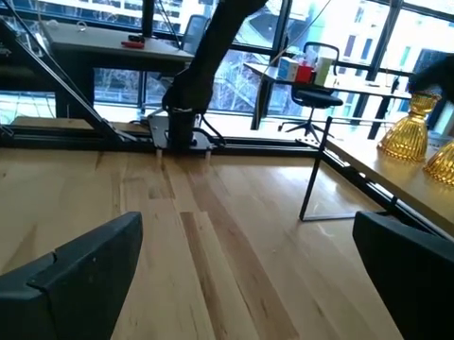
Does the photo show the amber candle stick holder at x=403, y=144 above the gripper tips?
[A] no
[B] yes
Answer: [B] yes
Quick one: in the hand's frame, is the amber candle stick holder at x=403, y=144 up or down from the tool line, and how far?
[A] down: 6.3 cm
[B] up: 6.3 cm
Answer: [A] down: 6.3 cm
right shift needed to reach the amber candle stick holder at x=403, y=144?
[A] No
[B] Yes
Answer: [B] Yes
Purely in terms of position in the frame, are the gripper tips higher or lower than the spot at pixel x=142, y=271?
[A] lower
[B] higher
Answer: [B] higher
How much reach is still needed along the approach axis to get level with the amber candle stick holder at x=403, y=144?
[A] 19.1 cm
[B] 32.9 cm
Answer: [B] 32.9 cm
